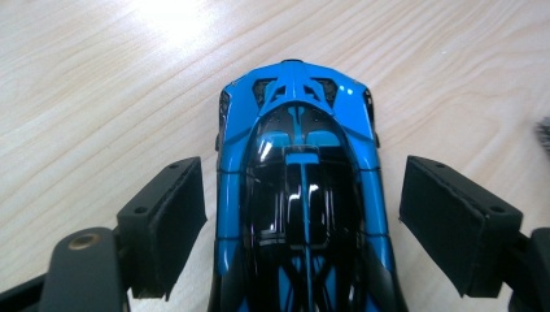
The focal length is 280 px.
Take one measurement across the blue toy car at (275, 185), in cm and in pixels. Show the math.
True size ≈ 6.1 cm
Endpoints: (218, 185), (380, 185)
Size in pixels = 380 - 218 = 162 px
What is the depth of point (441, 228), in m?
0.075
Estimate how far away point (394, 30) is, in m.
0.171
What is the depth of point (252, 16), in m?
0.178
